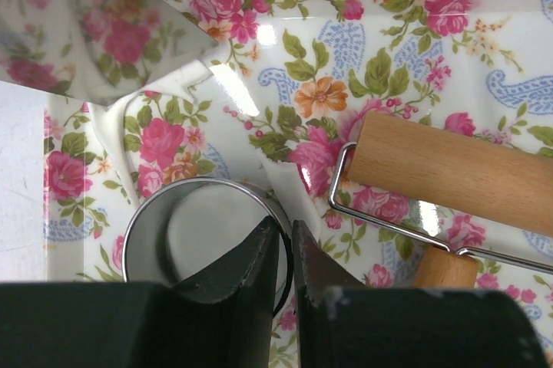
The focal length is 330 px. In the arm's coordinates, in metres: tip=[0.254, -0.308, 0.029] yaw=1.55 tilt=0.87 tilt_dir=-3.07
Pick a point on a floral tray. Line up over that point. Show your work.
Floral tray: at (510, 69)
Going straight down, the gripper lands at: (286, 223)
Error right in the image: about 0.104 m
Error up in the image: about 0.072 m
Image right, in the arm's axes = (cos(yaw), sin(yaw)) = (cos(1.55), sin(1.55)) = (0.021, 1.000)
Image up, in the arm's axes = (-sin(yaw), cos(yaw)) = (-1.000, 0.021)
Move = error right * image right + error up * image up = 0.104 * (0.021, 1.000) + 0.072 * (-1.000, 0.021) = (-0.070, 0.106) m
New position = tip + move = (0.254, -0.308) + (-0.070, 0.106) = (0.184, -0.202) m
Distance to move = sqrt((-0.070)^2 + 0.106^2) = 0.127 m
Already lined up (within 0.02 m)? 0.127 >= 0.02, so no
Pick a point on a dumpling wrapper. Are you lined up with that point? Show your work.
Dumpling wrapper: at (210, 230)
Going straight down, the gripper lands at: (286, 223)
Error right in the image: about -0.039 m
Error up in the image: about -0.005 m
Image right, in the arm's axes = (cos(yaw), sin(yaw)) = (cos(1.55), sin(1.55)) = (0.021, 1.000)
Image up, in the arm's axes = (-sin(yaw), cos(yaw)) = (-1.000, 0.021)
Move = error right * image right + error up * image up = -0.039 * (0.021, 1.000) + (-0.005) * (-1.000, 0.021) = (0.004, -0.039) m
New position = tip + move = (0.254, -0.308) + (0.004, -0.039) = (0.258, -0.347) m
Distance to move = sqrt(0.004^2 + (-0.039)^2) = 0.039 m
Lined up (within 0.02 m)? 0.039 >= 0.02, so no
